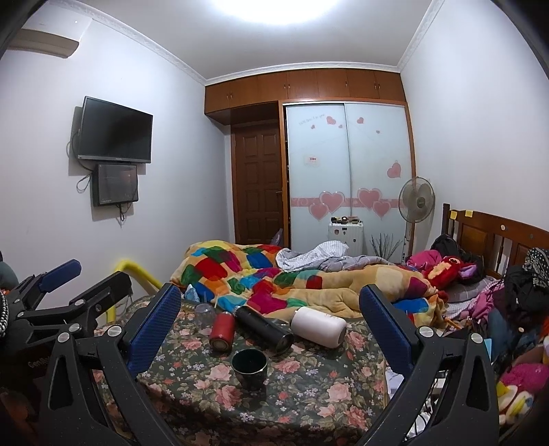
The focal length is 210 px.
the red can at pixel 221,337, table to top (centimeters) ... 6.2
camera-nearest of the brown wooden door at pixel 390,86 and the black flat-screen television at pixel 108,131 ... black flat-screen television
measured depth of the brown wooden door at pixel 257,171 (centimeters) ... 302.3
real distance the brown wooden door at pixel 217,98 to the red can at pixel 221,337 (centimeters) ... 275.9
